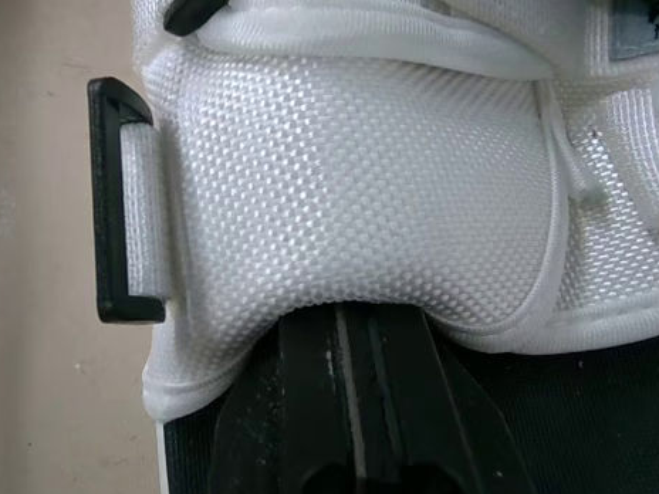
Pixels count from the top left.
For point 144,450 versus point 20,33, the deeper object is point 20,33.
Seen from the camera, point 358,51 lies at a depth of 7 centimeters.
The distance from the camera to point 331,335 is 7 centimeters.
From the lens, point 384,152 is about 7 centimeters away.
The camera is separated from point 267,398 by 6 centimeters.
